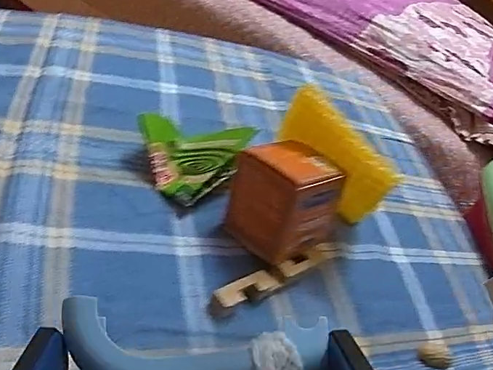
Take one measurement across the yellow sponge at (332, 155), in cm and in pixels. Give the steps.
Physical size ≈ 7.3 cm
Endpoints: (288, 110), (379, 203)
Apparent size = sqrt((379 - 288)^2 + (203 - 110)^2) = 130 px
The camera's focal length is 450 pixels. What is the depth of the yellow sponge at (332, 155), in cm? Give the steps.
Distance from the camera = focal length * physical size / apparent size = 450 * 7.3 / 130 = 25.3 cm
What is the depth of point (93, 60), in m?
0.334
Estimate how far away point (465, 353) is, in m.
0.244
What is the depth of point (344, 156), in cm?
23.0
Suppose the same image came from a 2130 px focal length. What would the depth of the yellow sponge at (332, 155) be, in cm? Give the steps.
Distance from the camera = focal length * physical size / apparent size = 2130 * 7.3 / 130 = 119.6 cm
